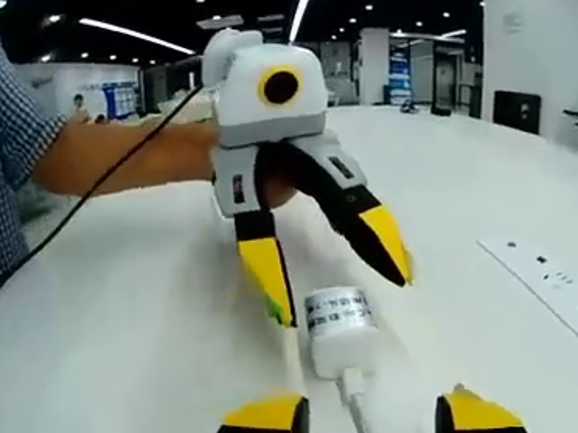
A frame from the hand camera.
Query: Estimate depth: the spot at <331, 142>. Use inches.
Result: Approximately 9.4in.
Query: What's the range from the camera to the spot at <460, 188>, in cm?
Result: That's 39.1cm.
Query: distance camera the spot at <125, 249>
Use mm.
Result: That's 338mm.
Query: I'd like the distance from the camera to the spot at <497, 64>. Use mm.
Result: 2274mm.
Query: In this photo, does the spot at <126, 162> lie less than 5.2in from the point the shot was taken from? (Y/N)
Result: N
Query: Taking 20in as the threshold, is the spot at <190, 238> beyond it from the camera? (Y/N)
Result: N
